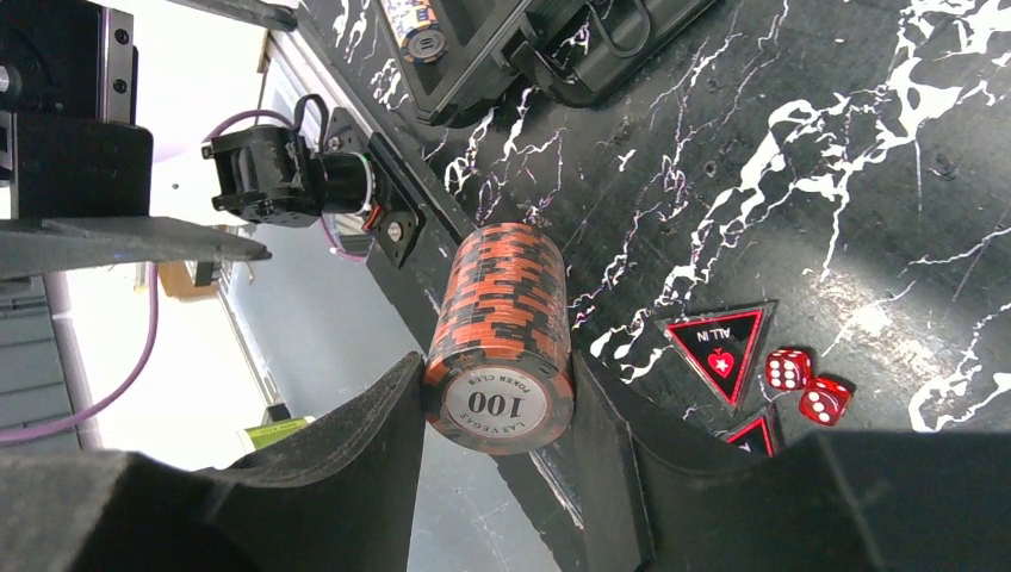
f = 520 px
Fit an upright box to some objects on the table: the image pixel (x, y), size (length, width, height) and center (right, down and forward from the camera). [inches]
- red dice: [824, 400]; [0.7, 0.7, 0.7]; [6.3, 2.3, 10.1] in
- red dice: [786, 368]; [0.8, 0.7, 0.7]; [5.9, 1.7, 10.5] in

